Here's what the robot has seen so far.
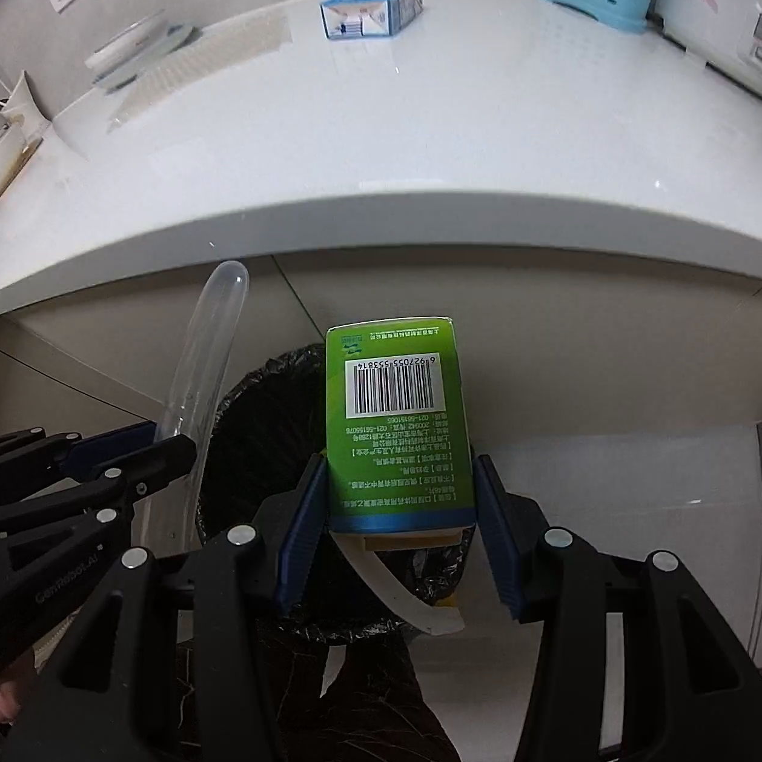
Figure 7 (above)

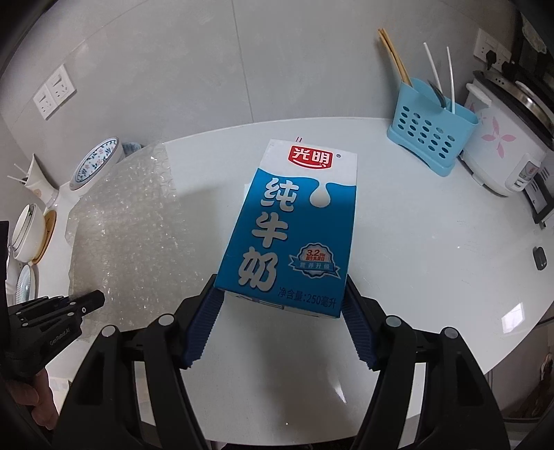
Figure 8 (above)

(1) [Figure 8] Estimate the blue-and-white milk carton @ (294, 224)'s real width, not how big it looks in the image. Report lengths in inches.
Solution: 2 in
